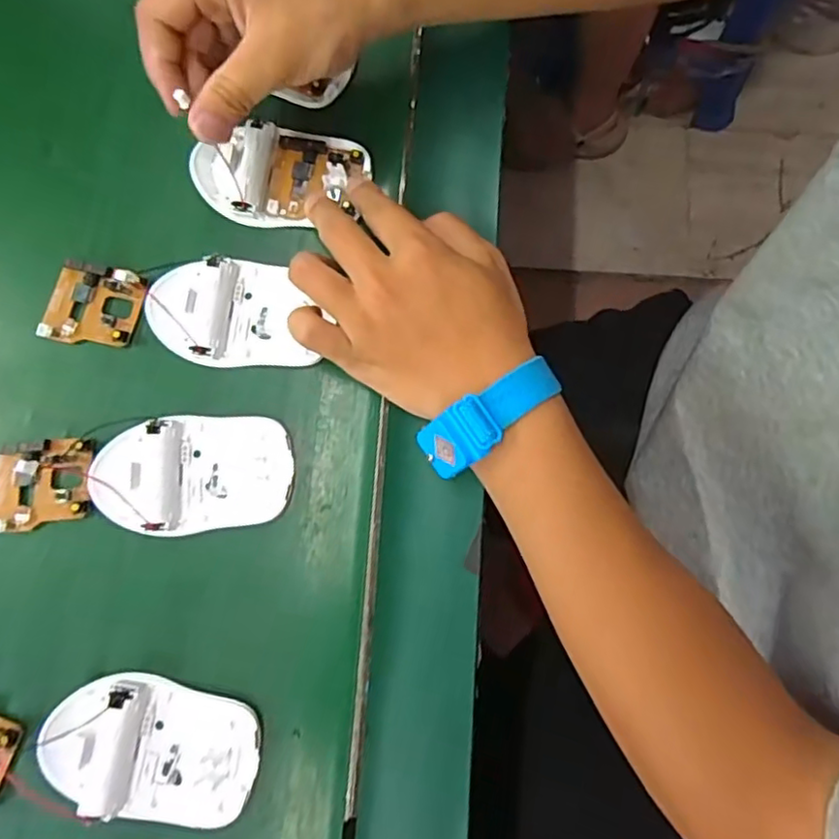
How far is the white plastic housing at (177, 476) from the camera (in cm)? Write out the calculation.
Edge pixels: (87, 474), (295, 474)
Actual span ≈ 10.5 cm
Apparent span = 295 − 87 = 208 px
Focal length ≈ 640 px
Depth = focal length × actual span / apparent span = 640 × 10.5 / 208 = 32.3 cm
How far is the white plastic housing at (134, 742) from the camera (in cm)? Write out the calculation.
Edge pixels: (35, 750), (260, 750)
Actual span ≈ 10.3 cm
Apparent span = 260 − 35 = 225 px
Depth = focal length × actual span / apparent span = 640 × 10.3 / 225 = 29.3 cm
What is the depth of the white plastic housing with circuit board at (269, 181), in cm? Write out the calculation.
Edge pixels: (189, 155), (346, 190)
Actual span ≈ 8.9 cm
Apparent span = √((346 − 189)² + (190 − 155)²) = 161 px
Depth = focal length × actual span / apparent span = 640 × 8.9 / 161 = 35.4 cm
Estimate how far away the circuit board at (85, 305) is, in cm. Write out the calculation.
Edge pixels: (49, 296), (140, 317)
Actual span ≈ 5.0 cm
Apparent span = √((140 − 49)² + (317 − 296)²) = 93 px
Depth = focal length × actual span / apparent span = 640 × 5.0 / 93 = 34.4 cm
